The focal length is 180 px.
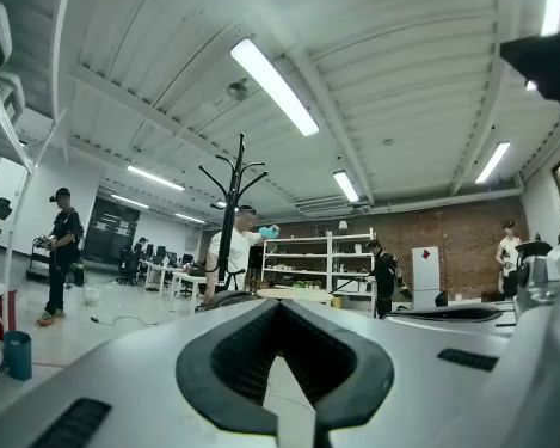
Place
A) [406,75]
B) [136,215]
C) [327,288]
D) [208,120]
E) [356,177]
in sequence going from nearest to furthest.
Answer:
1. [406,75]
2. [208,120]
3. [356,177]
4. [327,288]
5. [136,215]

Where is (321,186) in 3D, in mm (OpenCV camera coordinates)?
(939, -824, 3928)

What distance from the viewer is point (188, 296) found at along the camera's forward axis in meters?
4.179

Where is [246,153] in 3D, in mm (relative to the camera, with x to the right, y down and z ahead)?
(-564, -1195, 2885)

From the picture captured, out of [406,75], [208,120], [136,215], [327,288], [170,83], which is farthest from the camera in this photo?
[136,215]

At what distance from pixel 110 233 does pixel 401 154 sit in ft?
23.396

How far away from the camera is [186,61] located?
4.185 feet

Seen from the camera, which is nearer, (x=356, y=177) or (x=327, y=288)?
(x=356, y=177)

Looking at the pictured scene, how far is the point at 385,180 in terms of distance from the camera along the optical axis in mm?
3349

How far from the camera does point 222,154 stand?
279.6cm

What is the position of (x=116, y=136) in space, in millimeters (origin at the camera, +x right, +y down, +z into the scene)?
(-2896, -1513, 2290)

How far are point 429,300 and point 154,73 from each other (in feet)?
17.543

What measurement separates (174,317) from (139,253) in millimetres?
3026

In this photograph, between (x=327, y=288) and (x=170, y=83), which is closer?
(x=170, y=83)

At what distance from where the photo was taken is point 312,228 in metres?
4.821

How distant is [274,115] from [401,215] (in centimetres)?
370.3

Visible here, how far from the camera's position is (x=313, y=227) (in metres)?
4.805

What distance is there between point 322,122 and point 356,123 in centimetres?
43.5

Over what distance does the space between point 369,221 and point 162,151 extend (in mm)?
4755

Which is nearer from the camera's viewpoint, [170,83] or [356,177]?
[170,83]

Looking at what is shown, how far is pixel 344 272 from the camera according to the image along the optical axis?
12.375 feet

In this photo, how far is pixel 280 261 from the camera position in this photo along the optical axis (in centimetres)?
490.8

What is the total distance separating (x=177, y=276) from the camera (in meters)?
3.139
